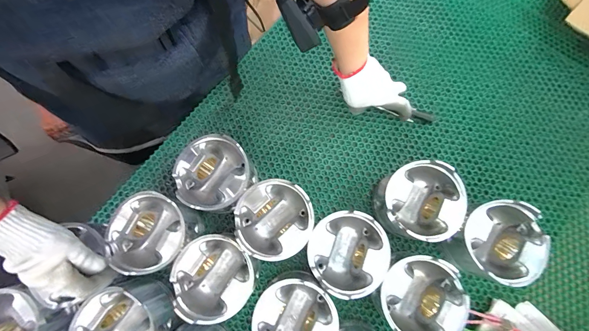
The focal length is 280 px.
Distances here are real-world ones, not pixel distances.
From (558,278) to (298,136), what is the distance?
0.481 metres

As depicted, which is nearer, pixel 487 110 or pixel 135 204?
pixel 135 204

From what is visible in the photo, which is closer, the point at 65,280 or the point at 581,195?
the point at 65,280

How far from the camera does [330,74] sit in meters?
0.528

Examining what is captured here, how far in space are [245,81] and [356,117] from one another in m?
0.223

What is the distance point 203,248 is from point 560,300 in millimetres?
559

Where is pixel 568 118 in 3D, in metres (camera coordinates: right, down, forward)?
(0.494, -0.086, 0.498)

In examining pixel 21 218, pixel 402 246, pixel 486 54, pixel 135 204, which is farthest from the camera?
pixel 486 54

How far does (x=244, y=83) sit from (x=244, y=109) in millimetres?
54

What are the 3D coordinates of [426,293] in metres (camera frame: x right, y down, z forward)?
(0.190, 0.185, 0.397)

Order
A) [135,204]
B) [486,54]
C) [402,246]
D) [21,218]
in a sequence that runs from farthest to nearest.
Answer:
[486,54]
[402,246]
[135,204]
[21,218]

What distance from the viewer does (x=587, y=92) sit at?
0.504 meters

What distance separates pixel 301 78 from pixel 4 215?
0.457 metres

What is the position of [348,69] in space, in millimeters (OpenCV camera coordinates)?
(77, -137, 392)

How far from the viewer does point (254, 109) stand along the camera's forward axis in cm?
52.0

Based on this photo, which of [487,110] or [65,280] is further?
[487,110]

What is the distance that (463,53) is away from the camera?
53.1 centimetres

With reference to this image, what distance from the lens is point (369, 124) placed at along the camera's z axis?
1.661 feet

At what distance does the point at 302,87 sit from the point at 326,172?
0.558 ft

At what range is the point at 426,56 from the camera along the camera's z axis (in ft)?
1.750

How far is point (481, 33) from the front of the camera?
53.4cm

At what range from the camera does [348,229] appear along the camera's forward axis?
43.2 cm

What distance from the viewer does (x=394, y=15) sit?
54.8 cm
